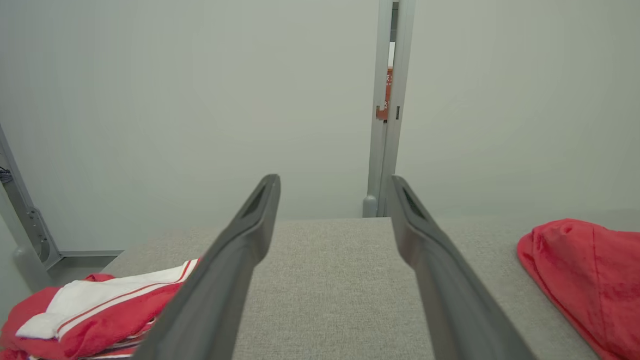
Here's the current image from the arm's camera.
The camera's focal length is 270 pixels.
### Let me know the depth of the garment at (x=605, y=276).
In this image, the depth of the garment at (x=605, y=276) is roughly 22.7 cm.

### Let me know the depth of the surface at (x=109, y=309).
In this image, the depth of the surface at (x=109, y=309) is roughly 21.9 cm.

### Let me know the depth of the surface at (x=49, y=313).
In this image, the depth of the surface at (x=49, y=313) is roughly 23.1 cm.

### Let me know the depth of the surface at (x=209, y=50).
In this image, the depth of the surface at (x=209, y=50) is roughly 59.2 cm.

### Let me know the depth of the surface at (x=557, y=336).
In this image, the depth of the surface at (x=557, y=336) is roughly 23.9 cm.

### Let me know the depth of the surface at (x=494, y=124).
In this image, the depth of the surface at (x=494, y=124) is roughly 68.8 cm.

